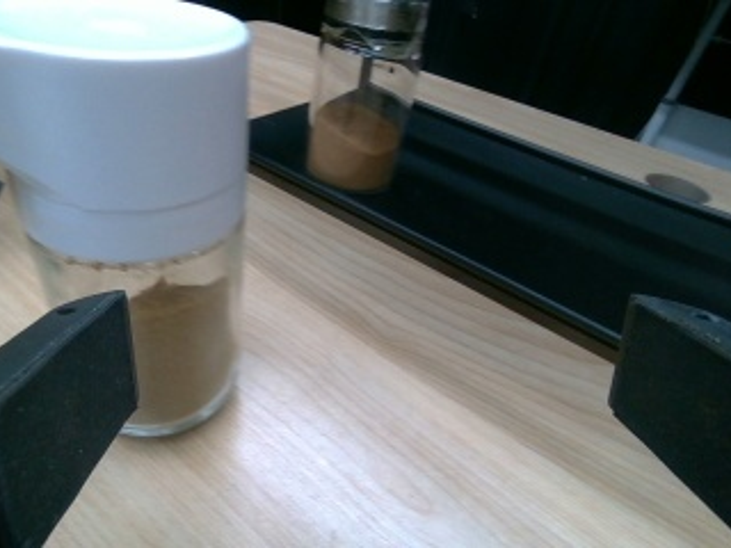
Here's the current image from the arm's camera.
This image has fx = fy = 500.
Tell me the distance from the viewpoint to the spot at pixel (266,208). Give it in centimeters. 23.2cm
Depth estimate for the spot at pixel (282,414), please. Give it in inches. 5.7in
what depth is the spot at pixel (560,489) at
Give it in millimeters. 141mm
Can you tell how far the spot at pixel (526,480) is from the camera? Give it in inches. 5.6in
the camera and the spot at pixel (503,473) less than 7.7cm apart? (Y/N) N
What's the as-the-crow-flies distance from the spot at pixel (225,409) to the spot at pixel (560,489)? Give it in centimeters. 9.7cm
